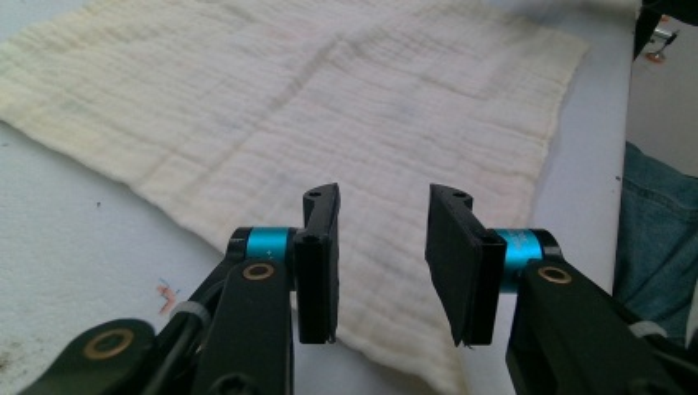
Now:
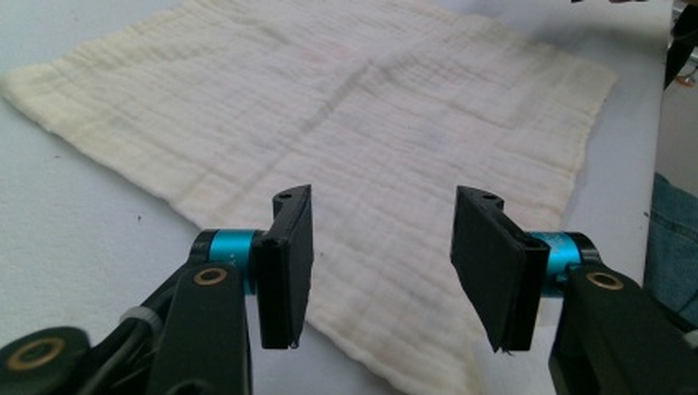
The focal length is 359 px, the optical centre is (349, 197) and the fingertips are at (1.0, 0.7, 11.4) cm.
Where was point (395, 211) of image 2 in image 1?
[368, 185]
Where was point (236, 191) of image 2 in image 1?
[201, 172]
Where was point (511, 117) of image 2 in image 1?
[484, 89]
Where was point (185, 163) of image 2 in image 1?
[146, 146]
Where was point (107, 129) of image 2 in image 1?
[60, 113]
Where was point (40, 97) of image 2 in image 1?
out of view
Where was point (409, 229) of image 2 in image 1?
[382, 202]
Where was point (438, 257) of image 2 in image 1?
[413, 229]
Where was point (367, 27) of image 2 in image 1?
[336, 3]
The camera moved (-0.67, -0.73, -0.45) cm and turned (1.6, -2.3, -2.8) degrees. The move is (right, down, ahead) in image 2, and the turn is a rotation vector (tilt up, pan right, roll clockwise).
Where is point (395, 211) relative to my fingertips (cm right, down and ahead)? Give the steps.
Same point in image 1: (368, 185)
Lens distortion: small
Without the rotation = (368, 185) rotated by (-1.6, 2.3, 2.8) degrees = (383, 196)
Disparity in y = 196 − 211 = -15 px
Pixels from centre = 196 − 197 = -1 px
Depth = (focal length × move down − pixels from centre × move ahead) ÷ disparity = (359 × (-0.73) − (-1) × (-0.45)) ÷ (-15) = (-262.07 − 0.45) ÷ (-15) = -262.52 ÷ (-15) = 17.5 cm
Right of the camera = (x − centre x) × depth ÷ focal length = (395 − 349) × 17.5 ÷ 359 = 2.2 cm
Down from the camera = (y − centre y) × depth ÷ focal length = (211 − 197) × 17.5 ÷ 359 = 0.7 cm
From the fingertips = (right, down, depth) − fingertips = (2.2, 0.7, 17.5) − (1.0, 0.7, 11.4) = (1.2, 0.0, 6.1) cm
Would closing now pinch that exact spot? no
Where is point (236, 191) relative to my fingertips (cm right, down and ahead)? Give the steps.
Same point in image 1: (201, 172)
Lens distortion: small
Without the rotation = (201, 172) rotated by (-1.6, 2.3, 2.8) degrees = (219, 176)
Disparity in x = 219 − 236 = -17 px
Pixels from centre = 219 − 349 = -130 px
Depth = (focal length × move right − pixels from centre × move ahead) ÷ disparity = (359 × (-0.67) − (-130) × (-0.45)) ÷ (-17) = (-240.53 − 58.5) ÷ (-17) = -299.03 ÷ (-17) = 17.6 cm
Right of the camera = (x − centre x) × depth ÷ focal length = (236 − 349) × 17.6 ÷ 359 = -5.5 cm
Down from the camera = (y − centre y) × depth ÷ focal length = (191 − 197) × 17.6 ÷ 359 = -0.3 cm
From the fingertips = (right, down, depth) − fingertips = (-5.5, -0.3, 17.6) − (1.0, 0.7, 11.4) = (-6.5, -1.0, 6.2) cm
Would closing now pinch that exact spot? no
